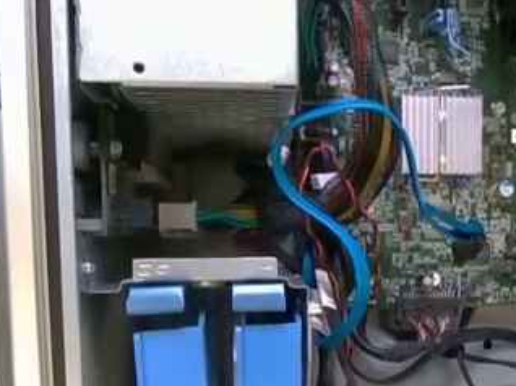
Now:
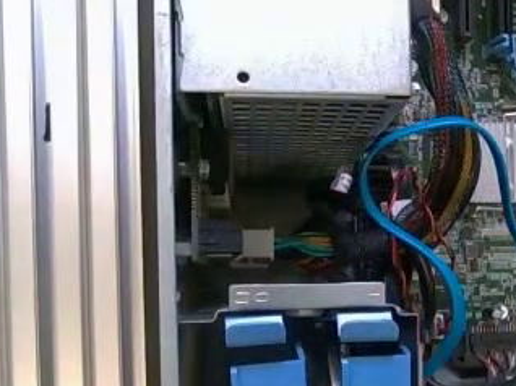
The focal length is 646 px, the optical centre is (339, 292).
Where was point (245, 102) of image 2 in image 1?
[145, 90]
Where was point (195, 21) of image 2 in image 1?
[92, 15]
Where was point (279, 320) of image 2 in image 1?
[179, 291]
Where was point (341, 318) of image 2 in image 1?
[235, 290]
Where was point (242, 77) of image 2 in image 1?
[138, 67]
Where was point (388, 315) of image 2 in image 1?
[280, 287]
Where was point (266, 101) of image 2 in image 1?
[164, 89]
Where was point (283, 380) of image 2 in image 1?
[183, 344]
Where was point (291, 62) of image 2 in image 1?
[183, 53]
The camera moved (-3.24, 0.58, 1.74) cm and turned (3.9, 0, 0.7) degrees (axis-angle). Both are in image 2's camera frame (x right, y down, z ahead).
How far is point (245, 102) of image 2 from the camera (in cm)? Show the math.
Match in image 1: (145, 90)
Lens distortion: small
With the camera's turn undone = (145, 90) rotated by (-3.9, 0, -0.7) degrees = (146, 140)
Shift in x = 146 - 245 = -99 px
Pixels from centre = 146 - 339 = -193 px
Depth = (focal length * move right - pixels from centre * move ahead) / shift = (646 * (-3.24) - (-193) * 1.74) / (-99) = (-2093.04 - (-335.82)) / (-99) = -1757.22 / (-99) = 17.7 cm
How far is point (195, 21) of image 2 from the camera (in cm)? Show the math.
Match in image 1: (92, 15)
Lens distortion: small
With the camera's turn undone = (92, 15) rotated by (-3.9, 0, -0.7) degrees = (95, 69)
Shift in x = 95 - 195 = -100 px
Pixels from centre = 95 - 339 = -244 px
Depth = (focal length * move right - pixels from centre * move ahead) / shift = (646 * (-3.24) - (-244) * 1.74) / (-100) = (-2093.04 - (-424.56)) / (-100) = -1668.48 / (-100) = 16.7 cm
